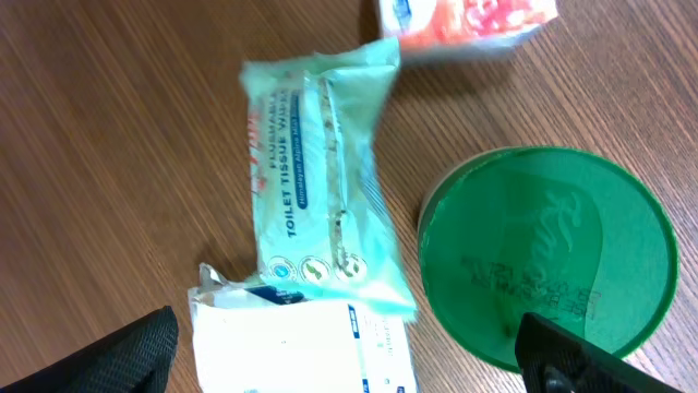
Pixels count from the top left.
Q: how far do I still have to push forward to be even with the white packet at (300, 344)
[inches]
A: Approximately 3 in.
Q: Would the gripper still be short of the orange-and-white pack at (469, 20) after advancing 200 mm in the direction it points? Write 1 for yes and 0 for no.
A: 0
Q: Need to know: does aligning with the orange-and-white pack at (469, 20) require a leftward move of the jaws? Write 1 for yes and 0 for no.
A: 0
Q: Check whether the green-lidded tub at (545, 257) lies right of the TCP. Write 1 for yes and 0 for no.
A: 1
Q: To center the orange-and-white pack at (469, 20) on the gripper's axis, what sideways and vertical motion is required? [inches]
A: Go 2 in to the right and 3 in up.
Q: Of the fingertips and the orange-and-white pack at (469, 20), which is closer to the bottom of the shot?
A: The fingertips are nearer the bottom of the shot than the orange-and-white pack at (469, 20).
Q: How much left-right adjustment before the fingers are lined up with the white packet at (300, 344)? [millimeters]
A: About 25 mm to the left.
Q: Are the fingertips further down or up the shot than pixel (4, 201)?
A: In the shot, the fingertips appear further down.
